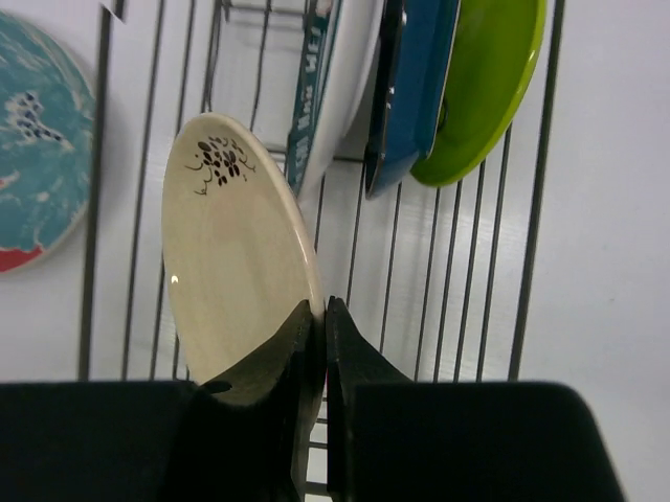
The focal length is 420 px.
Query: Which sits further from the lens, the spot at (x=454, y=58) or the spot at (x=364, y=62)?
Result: spot at (x=454, y=58)
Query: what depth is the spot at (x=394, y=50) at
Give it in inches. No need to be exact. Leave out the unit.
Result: 8
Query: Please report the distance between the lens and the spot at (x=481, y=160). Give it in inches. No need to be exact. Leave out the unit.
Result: 9
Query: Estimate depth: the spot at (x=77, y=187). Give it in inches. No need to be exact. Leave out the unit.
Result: 13
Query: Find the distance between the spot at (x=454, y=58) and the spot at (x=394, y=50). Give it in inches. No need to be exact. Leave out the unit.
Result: 4
